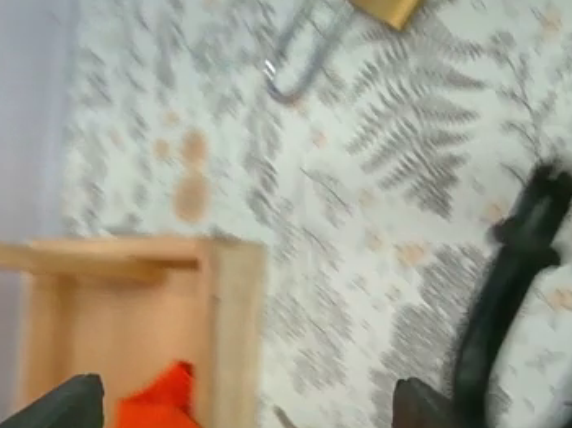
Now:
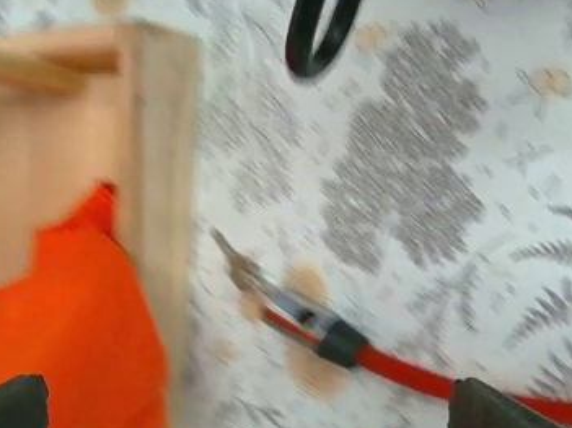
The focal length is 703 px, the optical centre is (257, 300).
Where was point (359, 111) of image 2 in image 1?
[401, 313]
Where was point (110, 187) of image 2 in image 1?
[187, 367]
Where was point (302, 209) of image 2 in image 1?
[353, 393]
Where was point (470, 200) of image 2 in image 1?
[499, 394]
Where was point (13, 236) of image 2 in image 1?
hidden
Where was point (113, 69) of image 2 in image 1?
[191, 267]
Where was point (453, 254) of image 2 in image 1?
out of view
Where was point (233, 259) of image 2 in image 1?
out of view
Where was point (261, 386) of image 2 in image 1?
out of view
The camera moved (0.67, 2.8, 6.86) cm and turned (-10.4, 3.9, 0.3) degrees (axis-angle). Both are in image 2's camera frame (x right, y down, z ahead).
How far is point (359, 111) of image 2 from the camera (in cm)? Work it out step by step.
In image 1: (401, 313)
Lens distortion: small
Corrected for the turn = (401, 313) rotated by (10.4, -3.9, -0.3) degrees = (353, 184)
Disparity in y = 184 - 111 = 73 px
Pixels from centre = 184 - 300 = -116 px
Depth = (focal length * move down - pixels from centre * move ahead) / disparity = (703 * 2.8 - (-116) * 6.86) / 73 = (1968.4 - (-795.76)) / 73 = 2764.16 / 73 = 37.9 cm
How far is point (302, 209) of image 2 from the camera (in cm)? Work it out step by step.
In image 1: (353, 393)
Lens distortion: small
Corrected for the turn = (353, 393) rotated by (10.4, -3.9, -0.3) degrees = (304, 264)
Disparity in y = 264 - 209 = 55 px
Pixels from centre = 264 - 300 = -36 px
Depth = (focal length * move down - pixels from centre * move ahead) / disparity = (703 * 2.8 - (-36) * 6.86) / 55 = (1968.4 - (-246.96)) / 55 = 2215.36 / 55 = 40.3 cm
